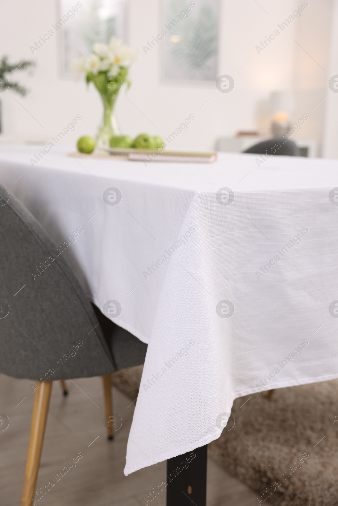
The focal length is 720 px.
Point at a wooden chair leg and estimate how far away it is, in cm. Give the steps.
Pixel: (108, 402)
Edges: (106, 374), (110, 440)
Size in pixels = √((110 - 106)² + (440 - 374)²) = 66 px
Actual size ≈ 23.6 cm
Depth = focal length · actual size / size in pixels = 720 · 23.6 / 66 = 257.5 cm
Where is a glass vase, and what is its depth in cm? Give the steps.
Pixel: (107, 123)
Edges: (104, 148), (110, 95)
Size in pixels = √((110 - 104)² + (148 - 95)²) = 53 px
Actual size ≈ 22.0 cm
Depth = focal length · actual size / size in pixels = 720 · 22.0 / 53 = 298.9 cm
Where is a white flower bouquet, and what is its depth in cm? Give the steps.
Pixel: (107, 78)
Edges: (104, 146), (111, 38)
Size in pixels = √((111 - 104)² + (146 - 38)²) = 108 px
Actual size ≈ 42.8 cm
Depth = focal length · actual size / size in pixels = 720 · 42.8 / 108 = 285.3 cm
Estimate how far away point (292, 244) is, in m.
1.78
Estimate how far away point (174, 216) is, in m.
1.74
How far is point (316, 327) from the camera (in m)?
1.83
